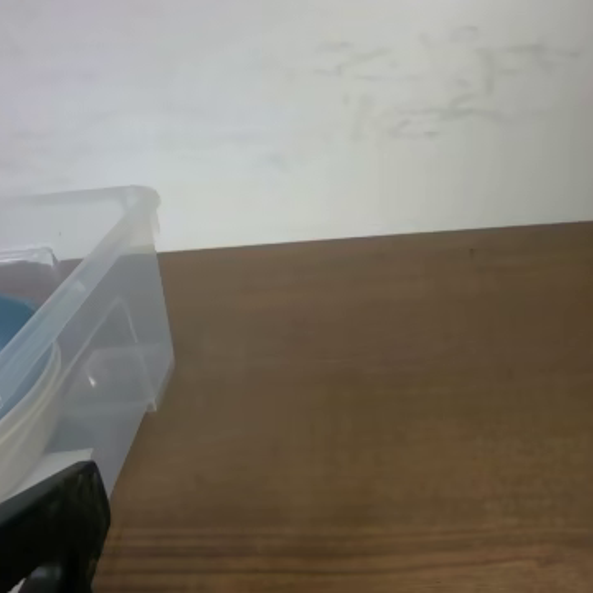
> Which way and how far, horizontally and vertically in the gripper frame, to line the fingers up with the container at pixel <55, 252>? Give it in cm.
The gripper should go 23.2 centimetres left and 6.5 centimetres down.
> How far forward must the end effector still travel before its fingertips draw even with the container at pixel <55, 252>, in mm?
Something like 302 millimetres.
